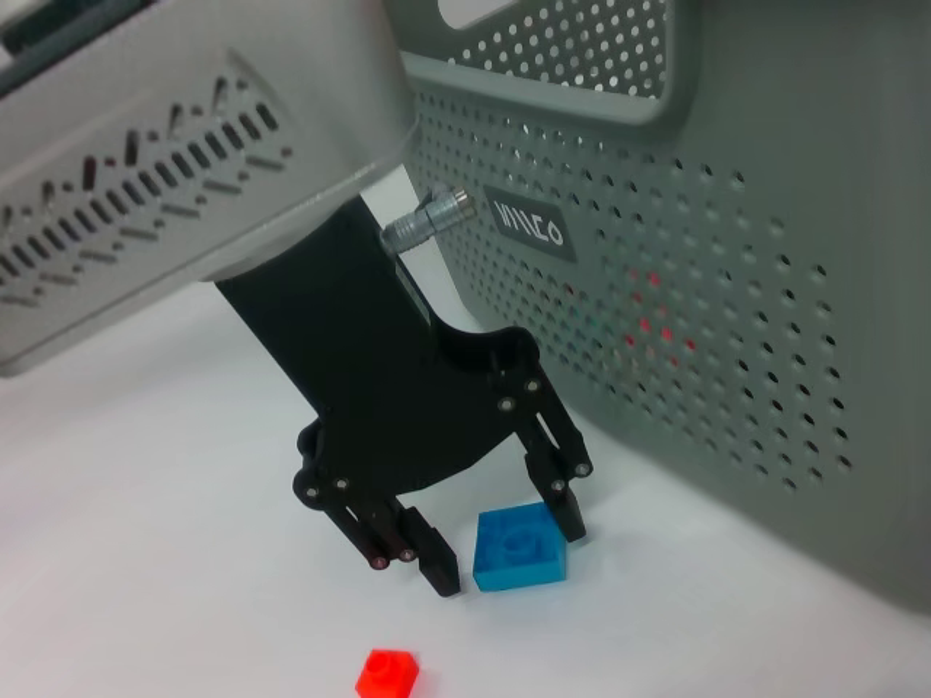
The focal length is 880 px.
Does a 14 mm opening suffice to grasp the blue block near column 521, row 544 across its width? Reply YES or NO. NO
